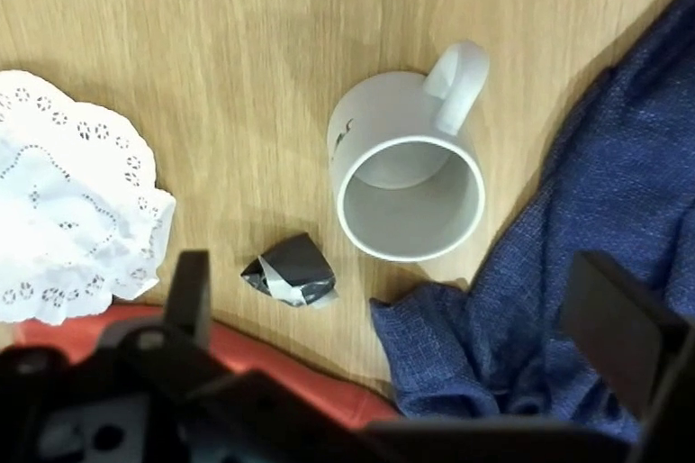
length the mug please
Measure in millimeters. 126
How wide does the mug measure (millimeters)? 87
